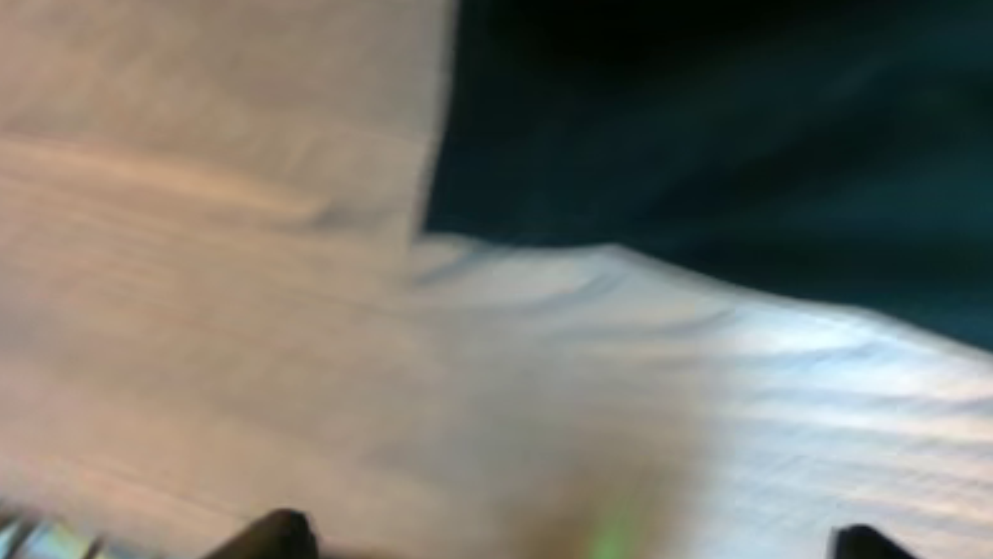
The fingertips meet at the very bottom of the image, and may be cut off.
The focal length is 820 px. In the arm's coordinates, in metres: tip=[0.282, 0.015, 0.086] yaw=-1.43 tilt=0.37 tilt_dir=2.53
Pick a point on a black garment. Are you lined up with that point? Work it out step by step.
Black garment: pixel (931, 61)
Where the gripper would land: (694, 136)
Gap right in the image ≈ 0.039 m
Gap up in the image ≈ 0.022 m
Image right, in the arm's axes = (cos(yaw), sin(yaw)) = (cos(-1.43), sin(-1.43)) = (0.140, -0.990)
Image up, in the arm's axes = (-sin(yaw), cos(yaw)) = (0.990, 0.140)
Move = gap right × image right + gap up × image up = 0.039 × (0.140, -0.990) + 0.022 × (0.990, 0.140) = (0.027, -0.036) m
Goal = tip + move = (0.282, 0.015) + (0.027, -0.036) = (0.309, -0.021) m
Length of the move = √(0.027² + (-0.036)²) = 0.045 m
Lined up (within 0.02 m)? 0.045 ≥ 0.02, so no
